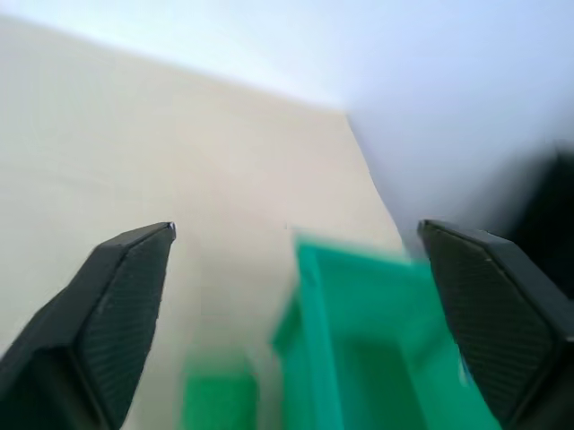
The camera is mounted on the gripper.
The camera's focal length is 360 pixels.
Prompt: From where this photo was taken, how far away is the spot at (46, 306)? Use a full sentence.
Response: The spot at (46, 306) sits 6.3cm from the camera.

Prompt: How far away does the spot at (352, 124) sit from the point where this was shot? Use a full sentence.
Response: From where the picture was taken, the spot at (352, 124) is about 69.2cm away.

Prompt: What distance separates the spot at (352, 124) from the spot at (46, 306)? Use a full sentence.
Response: The spot at (46, 306) lies at a distance from the spot at (352, 124) of about 68.2cm.

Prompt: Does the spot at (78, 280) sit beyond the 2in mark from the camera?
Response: Yes

